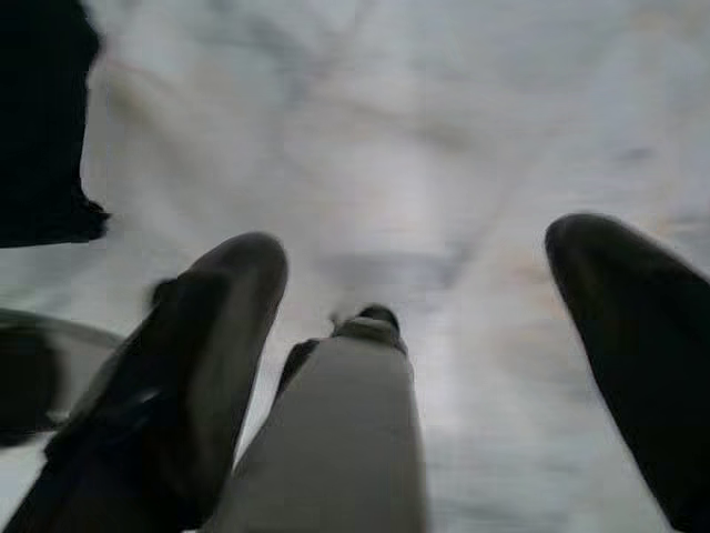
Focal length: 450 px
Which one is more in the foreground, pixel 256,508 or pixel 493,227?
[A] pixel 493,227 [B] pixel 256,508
B

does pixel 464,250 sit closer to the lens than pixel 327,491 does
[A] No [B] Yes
A

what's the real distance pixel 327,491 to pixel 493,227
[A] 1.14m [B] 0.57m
B

